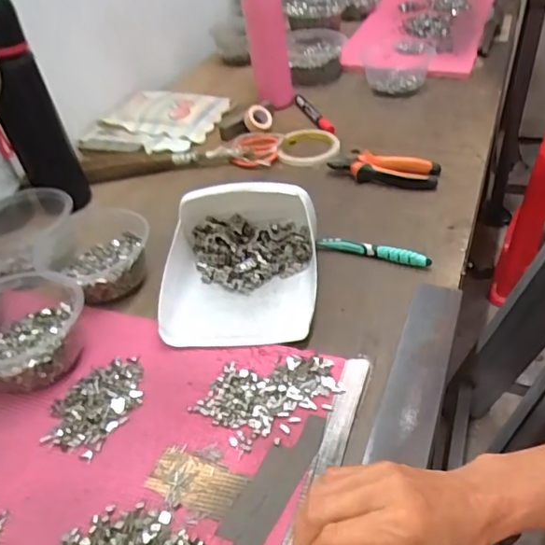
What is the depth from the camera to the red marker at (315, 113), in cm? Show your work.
Edges: (294, 96), (334, 133)
Real span parallel to the image plane ≈ 9.0 cm
Apparent span = √((334 − 294)² + (133 − 96)²) = 54 px
Focal length ≈ 540 px
Distance = focal length × real span / apparent span = 540 × 9.0 / 54 = 90.0 cm
